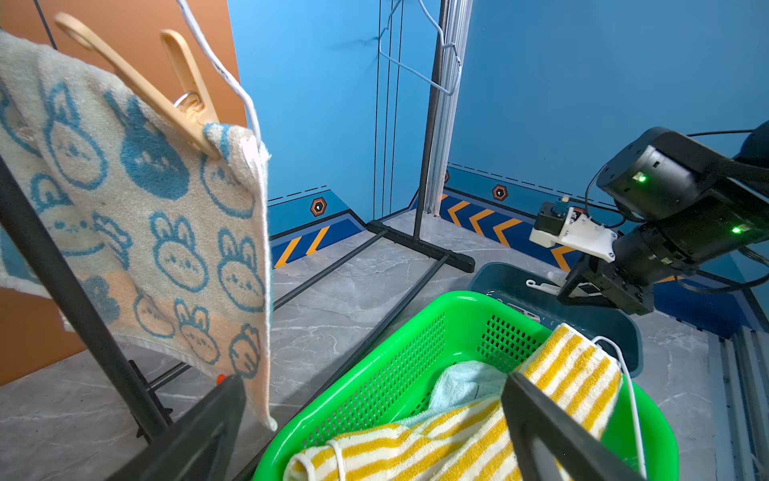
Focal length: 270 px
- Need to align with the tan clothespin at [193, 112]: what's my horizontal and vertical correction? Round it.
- Left 0.09 m; up 0.08 m
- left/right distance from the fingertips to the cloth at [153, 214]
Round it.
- Left 0.16 m
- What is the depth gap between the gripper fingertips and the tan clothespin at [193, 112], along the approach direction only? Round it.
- 0.09 m
